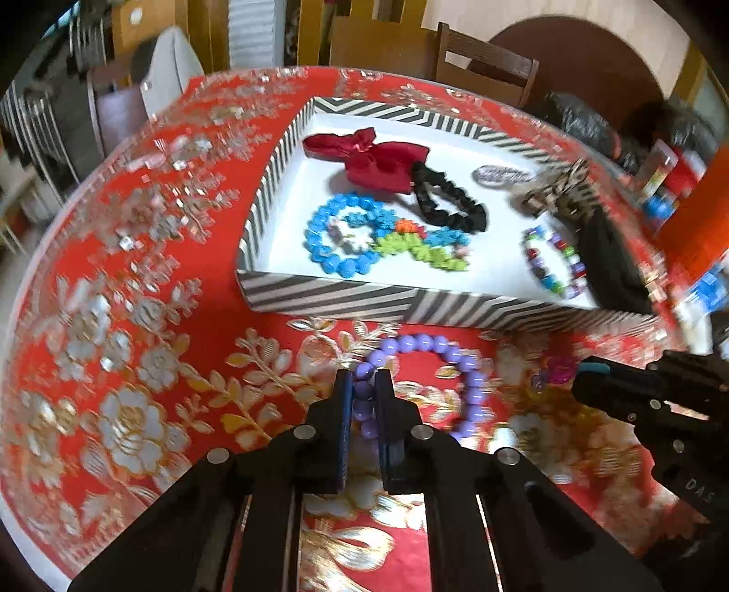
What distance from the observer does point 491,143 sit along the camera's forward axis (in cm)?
25.4

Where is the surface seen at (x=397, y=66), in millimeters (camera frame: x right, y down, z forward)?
(110, -818, 689)

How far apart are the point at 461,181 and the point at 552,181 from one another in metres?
0.131

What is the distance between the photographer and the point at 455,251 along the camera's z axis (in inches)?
7.03

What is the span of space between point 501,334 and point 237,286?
15.9 centimetres

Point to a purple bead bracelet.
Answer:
(456, 355)

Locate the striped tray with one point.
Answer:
(346, 296)

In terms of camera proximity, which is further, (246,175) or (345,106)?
(345,106)

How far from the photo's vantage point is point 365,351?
0.140 m

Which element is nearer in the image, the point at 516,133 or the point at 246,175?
the point at 246,175

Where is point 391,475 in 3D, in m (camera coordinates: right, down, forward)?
(0.007, 0.047, 0.067)

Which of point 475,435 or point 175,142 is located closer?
point 475,435

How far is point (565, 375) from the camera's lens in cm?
14.7

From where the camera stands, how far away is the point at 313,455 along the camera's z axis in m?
0.073

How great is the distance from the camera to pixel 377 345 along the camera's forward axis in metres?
0.143

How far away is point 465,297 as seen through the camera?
11.9cm

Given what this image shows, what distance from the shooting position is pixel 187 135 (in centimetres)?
23.7

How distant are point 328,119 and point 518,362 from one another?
10.84 inches

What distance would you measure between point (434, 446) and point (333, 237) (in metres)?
0.136
